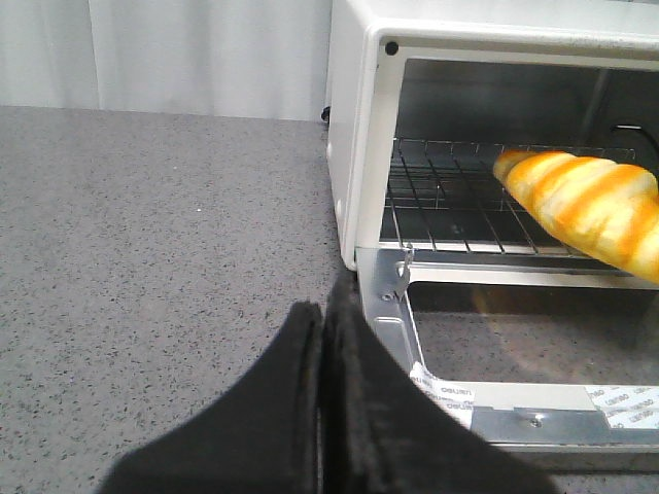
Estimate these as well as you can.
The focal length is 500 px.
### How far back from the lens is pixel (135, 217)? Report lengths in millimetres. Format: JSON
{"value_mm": 475}

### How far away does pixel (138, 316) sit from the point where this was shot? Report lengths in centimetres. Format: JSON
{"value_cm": 36.2}

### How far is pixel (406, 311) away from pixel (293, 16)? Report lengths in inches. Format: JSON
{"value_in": 18.9}

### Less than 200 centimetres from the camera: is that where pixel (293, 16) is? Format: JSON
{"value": true}

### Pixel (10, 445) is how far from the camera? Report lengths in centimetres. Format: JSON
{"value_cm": 27.1}

